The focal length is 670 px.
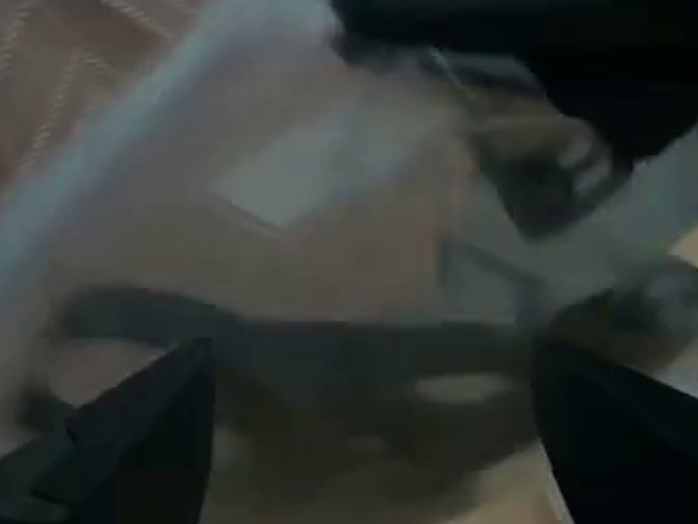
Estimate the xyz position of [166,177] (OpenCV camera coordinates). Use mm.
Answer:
(-28, -13, 100)

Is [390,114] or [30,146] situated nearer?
[390,114]

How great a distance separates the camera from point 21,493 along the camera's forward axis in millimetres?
59

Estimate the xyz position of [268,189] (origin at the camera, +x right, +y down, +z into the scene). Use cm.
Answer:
(-1.3, -1.2, 10.6)

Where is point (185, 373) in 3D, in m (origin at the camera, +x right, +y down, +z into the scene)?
(-0.022, 0.015, 0.090)

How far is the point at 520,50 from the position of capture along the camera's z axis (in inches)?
4.00

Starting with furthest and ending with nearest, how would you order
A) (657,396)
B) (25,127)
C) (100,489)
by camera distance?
(25,127)
(657,396)
(100,489)

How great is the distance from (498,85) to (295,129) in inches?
1.36

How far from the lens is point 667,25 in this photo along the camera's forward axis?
3.86 inches

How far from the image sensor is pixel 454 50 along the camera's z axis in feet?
0.327

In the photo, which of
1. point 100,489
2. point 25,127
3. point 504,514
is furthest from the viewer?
point 25,127

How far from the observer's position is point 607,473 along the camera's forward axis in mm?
88

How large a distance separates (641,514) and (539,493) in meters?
0.400

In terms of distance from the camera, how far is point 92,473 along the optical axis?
63mm

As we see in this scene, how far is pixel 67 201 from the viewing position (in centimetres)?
9.8

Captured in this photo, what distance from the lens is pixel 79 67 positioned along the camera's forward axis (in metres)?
0.788

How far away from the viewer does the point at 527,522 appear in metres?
0.433

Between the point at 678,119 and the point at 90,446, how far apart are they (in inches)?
4.61

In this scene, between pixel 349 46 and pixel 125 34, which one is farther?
pixel 125 34

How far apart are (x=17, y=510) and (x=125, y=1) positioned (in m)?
0.847

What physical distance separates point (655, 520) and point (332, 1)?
0.255 ft

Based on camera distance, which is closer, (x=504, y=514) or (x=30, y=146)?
(x=504, y=514)
